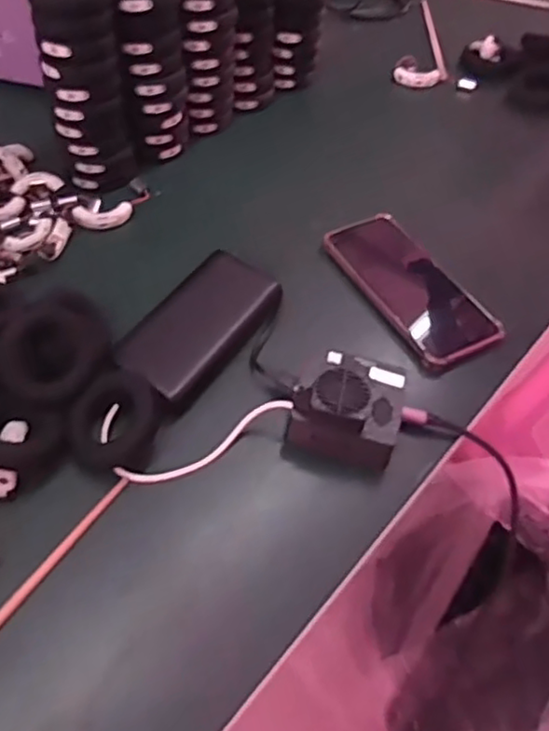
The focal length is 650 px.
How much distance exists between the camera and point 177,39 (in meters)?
0.596

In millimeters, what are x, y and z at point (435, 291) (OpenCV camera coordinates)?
(142, -70, 607)

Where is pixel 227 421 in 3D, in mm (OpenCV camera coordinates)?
(-39, 41, 525)

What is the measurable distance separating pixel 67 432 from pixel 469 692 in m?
0.781

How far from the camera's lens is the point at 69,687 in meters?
0.410

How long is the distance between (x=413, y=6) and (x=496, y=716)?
3.258 feet

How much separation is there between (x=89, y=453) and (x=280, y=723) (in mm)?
645

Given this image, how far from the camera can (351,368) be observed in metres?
0.523

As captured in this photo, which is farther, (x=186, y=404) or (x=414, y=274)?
(x=414, y=274)

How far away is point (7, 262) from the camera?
0.564 m

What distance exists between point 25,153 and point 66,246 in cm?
14.1

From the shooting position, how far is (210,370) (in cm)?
53.0

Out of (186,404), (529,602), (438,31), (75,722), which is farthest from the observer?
(529,602)

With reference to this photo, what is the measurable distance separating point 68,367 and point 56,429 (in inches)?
1.80

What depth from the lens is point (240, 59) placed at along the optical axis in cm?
69.7

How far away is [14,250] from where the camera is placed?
1.874ft

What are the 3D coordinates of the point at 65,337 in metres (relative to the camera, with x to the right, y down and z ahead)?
(-0.156, -0.022, 0.475)

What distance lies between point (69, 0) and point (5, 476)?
390 mm

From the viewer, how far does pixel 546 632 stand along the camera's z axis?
3.397 ft

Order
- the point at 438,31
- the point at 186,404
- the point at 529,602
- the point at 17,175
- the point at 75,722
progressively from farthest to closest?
the point at 529,602 > the point at 438,31 > the point at 17,175 > the point at 186,404 > the point at 75,722

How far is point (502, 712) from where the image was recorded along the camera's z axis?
3.236ft

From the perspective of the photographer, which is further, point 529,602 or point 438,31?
point 529,602

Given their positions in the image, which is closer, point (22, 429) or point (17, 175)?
point (22, 429)
